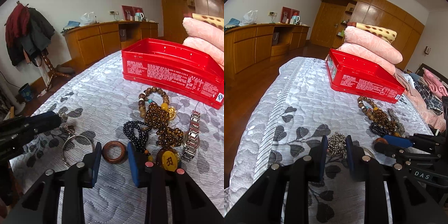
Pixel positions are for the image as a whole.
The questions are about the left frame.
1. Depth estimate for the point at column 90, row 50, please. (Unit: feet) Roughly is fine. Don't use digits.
four feet
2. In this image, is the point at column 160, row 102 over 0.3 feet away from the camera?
yep
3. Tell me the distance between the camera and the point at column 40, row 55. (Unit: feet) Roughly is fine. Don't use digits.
three feet
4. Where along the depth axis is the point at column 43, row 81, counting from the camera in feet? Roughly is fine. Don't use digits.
five feet
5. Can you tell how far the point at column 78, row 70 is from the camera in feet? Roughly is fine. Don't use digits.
five feet
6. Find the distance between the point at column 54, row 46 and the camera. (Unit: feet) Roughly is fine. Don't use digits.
four feet
